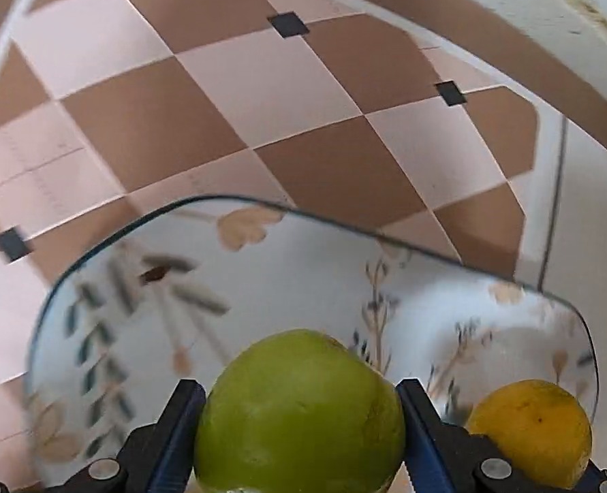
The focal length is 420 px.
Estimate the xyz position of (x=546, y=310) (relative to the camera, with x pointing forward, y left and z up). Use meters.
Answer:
(0.175, -0.117, -0.029)

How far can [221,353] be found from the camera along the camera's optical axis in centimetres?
15.2

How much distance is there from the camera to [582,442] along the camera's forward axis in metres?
0.126

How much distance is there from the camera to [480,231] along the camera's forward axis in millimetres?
191

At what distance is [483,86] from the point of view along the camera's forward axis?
7.51 inches

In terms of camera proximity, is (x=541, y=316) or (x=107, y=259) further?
(x=541, y=316)

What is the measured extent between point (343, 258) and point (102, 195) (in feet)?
0.310

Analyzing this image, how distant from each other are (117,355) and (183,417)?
0.249 ft

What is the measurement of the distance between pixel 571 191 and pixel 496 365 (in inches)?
4.50

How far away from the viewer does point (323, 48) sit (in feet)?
0.552

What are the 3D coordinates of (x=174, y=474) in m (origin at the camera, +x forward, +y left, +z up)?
(0.067, 0.024, -0.042)

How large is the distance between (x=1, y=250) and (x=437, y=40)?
0.219 metres

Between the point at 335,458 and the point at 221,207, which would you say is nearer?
the point at 335,458

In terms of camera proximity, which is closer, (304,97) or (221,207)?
(221,207)

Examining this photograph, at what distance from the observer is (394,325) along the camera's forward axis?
170 millimetres

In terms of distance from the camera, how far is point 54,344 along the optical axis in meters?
0.120

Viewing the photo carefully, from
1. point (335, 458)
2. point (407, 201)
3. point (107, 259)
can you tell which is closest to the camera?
point (335, 458)

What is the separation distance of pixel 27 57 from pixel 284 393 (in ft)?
0.552

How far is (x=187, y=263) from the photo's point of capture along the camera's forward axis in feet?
0.465

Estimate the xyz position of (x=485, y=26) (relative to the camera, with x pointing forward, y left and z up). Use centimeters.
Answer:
(19.0, -9.9, 12.2)

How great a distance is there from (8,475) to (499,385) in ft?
0.803

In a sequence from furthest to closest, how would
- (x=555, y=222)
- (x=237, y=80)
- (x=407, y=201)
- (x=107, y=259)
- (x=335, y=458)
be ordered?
1. (x=555, y=222)
2. (x=407, y=201)
3. (x=237, y=80)
4. (x=107, y=259)
5. (x=335, y=458)

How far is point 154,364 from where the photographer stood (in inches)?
5.71
